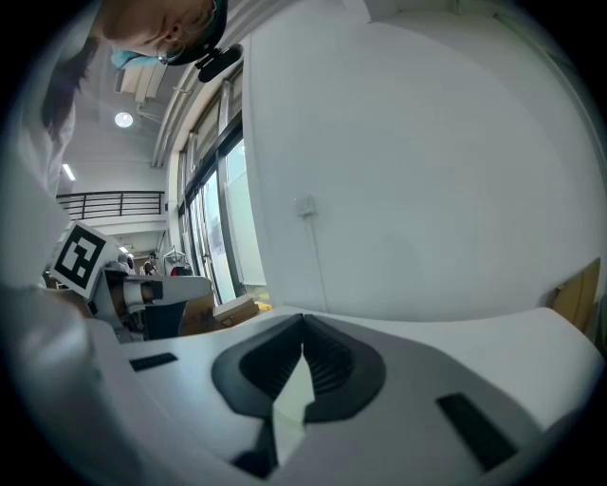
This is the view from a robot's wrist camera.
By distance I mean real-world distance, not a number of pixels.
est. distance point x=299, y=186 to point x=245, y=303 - 73 cm
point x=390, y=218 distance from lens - 47 cm
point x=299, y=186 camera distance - 66 cm
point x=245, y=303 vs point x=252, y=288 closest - point x=245, y=303
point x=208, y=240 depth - 207 cm
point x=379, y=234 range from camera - 49 cm
